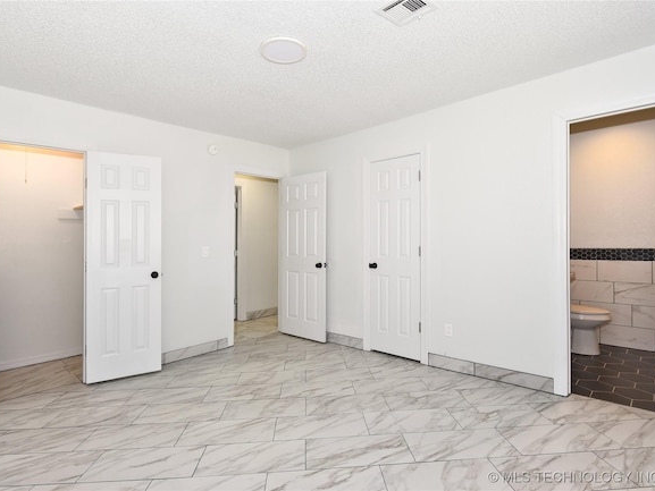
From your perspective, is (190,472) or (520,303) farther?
(520,303)

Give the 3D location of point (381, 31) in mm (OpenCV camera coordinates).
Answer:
(338, -1325, 2339)

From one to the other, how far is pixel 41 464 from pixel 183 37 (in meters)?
2.67

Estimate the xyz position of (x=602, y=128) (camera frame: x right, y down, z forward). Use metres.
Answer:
(3.31, -1.41, 4.51)

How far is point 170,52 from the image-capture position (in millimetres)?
2591

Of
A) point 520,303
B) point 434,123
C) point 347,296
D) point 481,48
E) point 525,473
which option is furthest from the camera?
point 347,296

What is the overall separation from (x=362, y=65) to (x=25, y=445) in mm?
3370

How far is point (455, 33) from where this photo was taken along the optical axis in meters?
2.35

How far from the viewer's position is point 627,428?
243cm

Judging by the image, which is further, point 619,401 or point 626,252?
point 626,252

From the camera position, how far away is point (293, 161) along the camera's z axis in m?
5.27

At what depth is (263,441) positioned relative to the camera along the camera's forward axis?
237 cm

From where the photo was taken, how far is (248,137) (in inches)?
184

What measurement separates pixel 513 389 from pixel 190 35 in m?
3.54

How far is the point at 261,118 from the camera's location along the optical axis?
3.93 m

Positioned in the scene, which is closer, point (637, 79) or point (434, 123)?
point (637, 79)

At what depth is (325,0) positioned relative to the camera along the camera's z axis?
204 cm

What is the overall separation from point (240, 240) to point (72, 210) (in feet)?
7.64

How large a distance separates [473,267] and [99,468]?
3.10 m

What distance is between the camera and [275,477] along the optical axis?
6.57 feet

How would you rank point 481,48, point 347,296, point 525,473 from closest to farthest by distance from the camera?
point 525,473 < point 481,48 < point 347,296

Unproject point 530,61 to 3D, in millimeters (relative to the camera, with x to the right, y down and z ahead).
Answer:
(1479, -1337, 2734)

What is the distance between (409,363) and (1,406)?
3.47 meters
